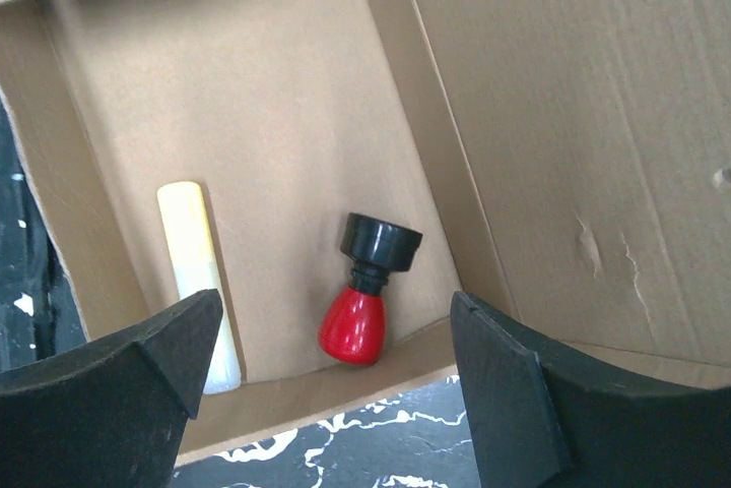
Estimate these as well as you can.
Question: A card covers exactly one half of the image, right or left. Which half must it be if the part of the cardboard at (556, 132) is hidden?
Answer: right

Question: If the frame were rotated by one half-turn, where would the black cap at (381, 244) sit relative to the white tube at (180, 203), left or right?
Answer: left

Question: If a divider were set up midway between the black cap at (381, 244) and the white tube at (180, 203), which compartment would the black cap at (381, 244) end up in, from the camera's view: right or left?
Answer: right

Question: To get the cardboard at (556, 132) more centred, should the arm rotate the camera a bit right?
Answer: yes

